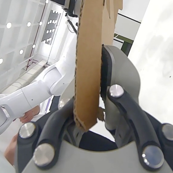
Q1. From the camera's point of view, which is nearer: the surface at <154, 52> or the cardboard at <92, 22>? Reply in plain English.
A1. Of the surface at <154, 52> and the cardboard at <92, 22>, the shallower in depth is the cardboard at <92, 22>.

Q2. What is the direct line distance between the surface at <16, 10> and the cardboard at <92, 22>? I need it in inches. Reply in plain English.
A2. The surface at <16, 10> and the cardboard at <92, 22> sit about 249.4 inches from each other.

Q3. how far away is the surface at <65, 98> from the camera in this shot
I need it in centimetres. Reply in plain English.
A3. From the viewpoint of this photo, the surface at <65, 98> is 9.4 centimetres away.

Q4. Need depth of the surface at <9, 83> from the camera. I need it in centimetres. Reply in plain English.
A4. From the viewpoint of this photo, the surface at <9, 83> is 673.0 centimetres away.

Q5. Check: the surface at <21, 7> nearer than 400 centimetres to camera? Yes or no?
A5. No

